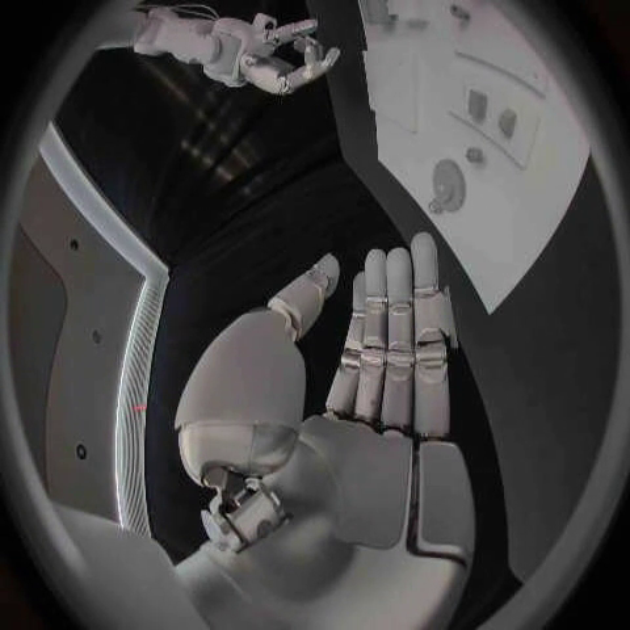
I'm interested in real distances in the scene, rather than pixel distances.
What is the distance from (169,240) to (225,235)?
24.50 inches

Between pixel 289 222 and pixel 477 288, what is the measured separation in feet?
3.569

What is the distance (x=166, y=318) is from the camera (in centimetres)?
112.7

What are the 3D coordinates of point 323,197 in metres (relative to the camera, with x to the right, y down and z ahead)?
(0.038, -0.640, 1.114)

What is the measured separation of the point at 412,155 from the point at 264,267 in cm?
90.6

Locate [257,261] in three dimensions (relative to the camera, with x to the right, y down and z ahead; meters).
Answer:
(-0.364, -0.264, 1.038)

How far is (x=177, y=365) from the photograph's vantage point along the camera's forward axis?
944mm

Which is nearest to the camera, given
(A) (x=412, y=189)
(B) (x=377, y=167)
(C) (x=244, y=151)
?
(A) (x=412, y=189)

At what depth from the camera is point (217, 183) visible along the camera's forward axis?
1125mm

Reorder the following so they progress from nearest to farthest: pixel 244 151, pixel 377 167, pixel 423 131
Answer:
pixel 423 131
pixel 377 167
pixel 244 151

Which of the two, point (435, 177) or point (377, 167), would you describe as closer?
point (435, 177)

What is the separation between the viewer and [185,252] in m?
1.350

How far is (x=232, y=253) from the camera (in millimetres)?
1133

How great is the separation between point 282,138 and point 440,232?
1.300m

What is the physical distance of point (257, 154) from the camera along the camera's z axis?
1085 mm

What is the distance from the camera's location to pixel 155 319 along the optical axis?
110.2 centimetres

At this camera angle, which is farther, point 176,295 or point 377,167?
point 176,295

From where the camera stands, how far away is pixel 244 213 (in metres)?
1.276

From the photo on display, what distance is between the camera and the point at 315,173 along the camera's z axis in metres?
1.244

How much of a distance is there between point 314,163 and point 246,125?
22.64 inches

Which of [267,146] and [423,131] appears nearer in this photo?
[423,131]

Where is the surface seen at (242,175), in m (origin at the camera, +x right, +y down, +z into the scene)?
(-0.583, -0.871, 1.157)

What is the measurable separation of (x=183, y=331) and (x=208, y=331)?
0.266 m
